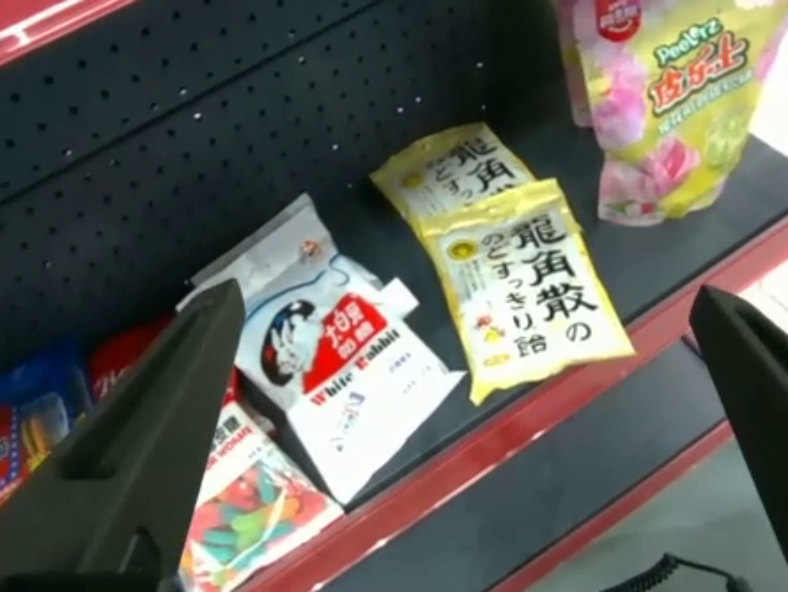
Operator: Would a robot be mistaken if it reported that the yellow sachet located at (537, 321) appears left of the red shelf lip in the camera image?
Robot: yes
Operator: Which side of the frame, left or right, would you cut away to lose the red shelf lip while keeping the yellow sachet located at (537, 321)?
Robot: left
